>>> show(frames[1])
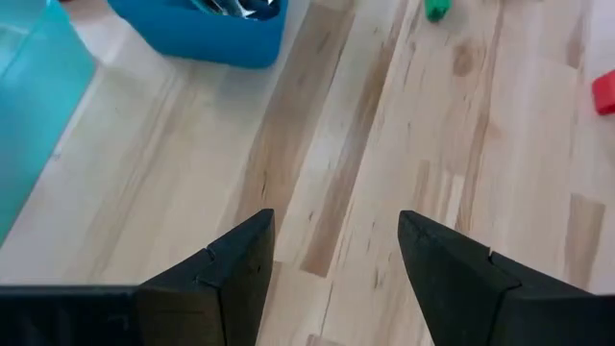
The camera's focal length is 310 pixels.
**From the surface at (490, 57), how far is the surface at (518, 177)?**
11.8 cm.

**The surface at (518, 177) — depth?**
26.7 cm.

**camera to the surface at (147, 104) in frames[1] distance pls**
25.2 cm.

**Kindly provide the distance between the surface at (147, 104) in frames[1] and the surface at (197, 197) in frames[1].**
8.9 cm.

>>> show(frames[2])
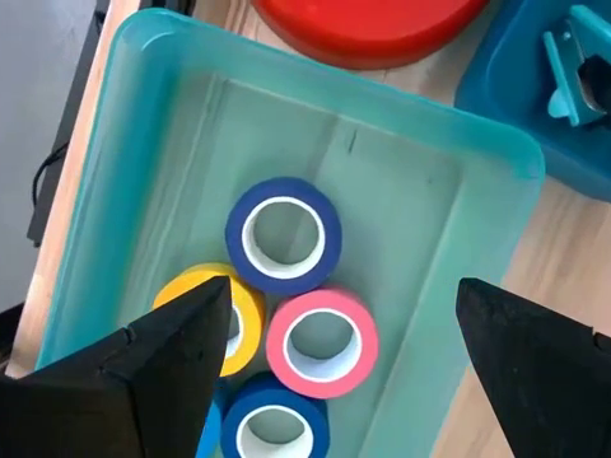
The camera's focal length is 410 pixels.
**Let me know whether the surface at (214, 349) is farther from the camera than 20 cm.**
No.

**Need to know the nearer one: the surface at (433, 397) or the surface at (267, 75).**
The surface at (267, 75).

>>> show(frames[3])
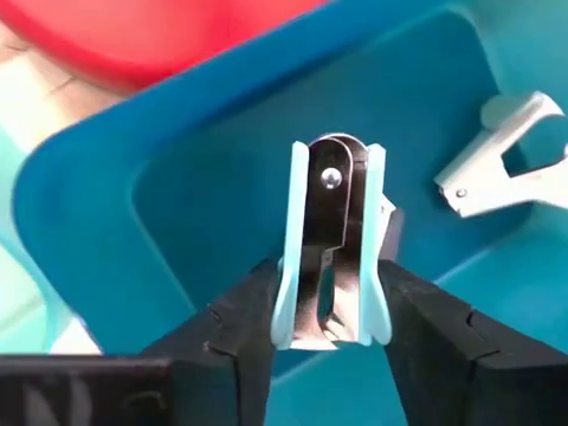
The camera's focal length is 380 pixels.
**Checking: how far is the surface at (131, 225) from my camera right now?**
14.3 cm.

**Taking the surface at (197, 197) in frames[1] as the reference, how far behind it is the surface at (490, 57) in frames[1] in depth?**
5.7 cm.

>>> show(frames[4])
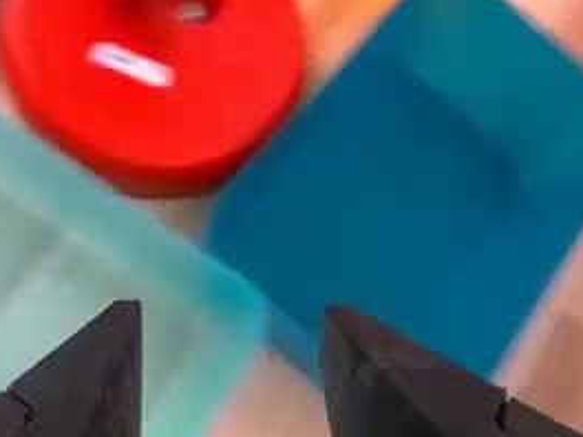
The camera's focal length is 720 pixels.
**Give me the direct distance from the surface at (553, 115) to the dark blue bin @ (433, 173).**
6.1 cm.

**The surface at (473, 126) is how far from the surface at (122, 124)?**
19.5 cm.

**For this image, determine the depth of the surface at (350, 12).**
39.2 cm.

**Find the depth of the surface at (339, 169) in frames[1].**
25.4 cm.

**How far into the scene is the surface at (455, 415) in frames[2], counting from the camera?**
25.2 cm.

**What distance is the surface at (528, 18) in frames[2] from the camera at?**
22.1 cm.

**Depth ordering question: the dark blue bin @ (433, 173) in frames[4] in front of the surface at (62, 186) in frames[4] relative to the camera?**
No.

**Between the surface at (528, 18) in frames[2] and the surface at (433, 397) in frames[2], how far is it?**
22.4 cm.

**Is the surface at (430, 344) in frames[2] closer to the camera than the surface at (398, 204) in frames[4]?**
Yes.

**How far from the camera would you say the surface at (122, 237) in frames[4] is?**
29.2 cm.

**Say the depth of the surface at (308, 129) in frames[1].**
26.0 cm.

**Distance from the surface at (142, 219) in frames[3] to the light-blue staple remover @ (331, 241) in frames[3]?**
8.7 cm.

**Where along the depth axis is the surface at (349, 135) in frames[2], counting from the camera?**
23.3 cm.

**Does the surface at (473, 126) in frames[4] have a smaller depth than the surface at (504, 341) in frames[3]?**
No.

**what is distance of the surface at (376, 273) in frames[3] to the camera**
9.3 cm.

